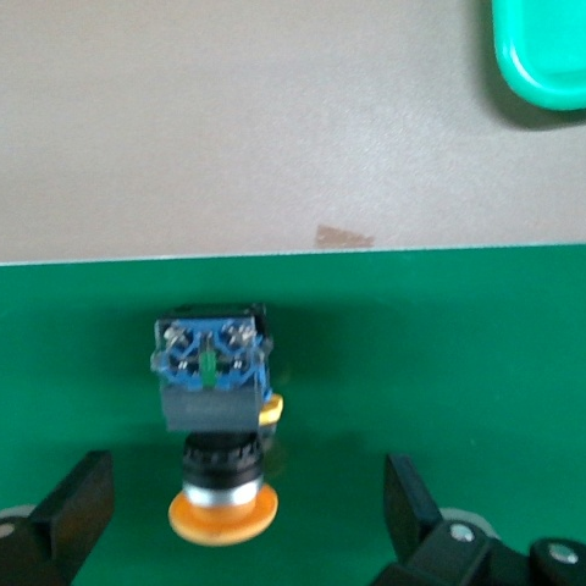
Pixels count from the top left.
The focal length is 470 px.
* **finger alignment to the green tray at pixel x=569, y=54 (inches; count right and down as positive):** (+5.7, -6.5)
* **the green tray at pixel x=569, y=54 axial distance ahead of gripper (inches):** 2.9
